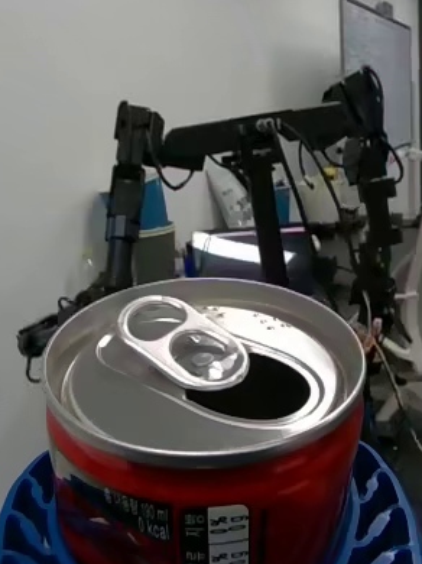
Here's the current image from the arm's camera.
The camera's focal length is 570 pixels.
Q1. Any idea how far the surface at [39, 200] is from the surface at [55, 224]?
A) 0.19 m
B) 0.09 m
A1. B)

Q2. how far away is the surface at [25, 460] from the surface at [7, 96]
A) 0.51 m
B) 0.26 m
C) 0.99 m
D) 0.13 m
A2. C)

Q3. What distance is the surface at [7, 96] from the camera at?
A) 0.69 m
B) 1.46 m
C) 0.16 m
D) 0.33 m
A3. B)

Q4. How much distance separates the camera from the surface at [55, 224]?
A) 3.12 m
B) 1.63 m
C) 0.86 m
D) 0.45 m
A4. B)

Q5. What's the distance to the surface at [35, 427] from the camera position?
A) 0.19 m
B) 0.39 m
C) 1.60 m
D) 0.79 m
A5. C)

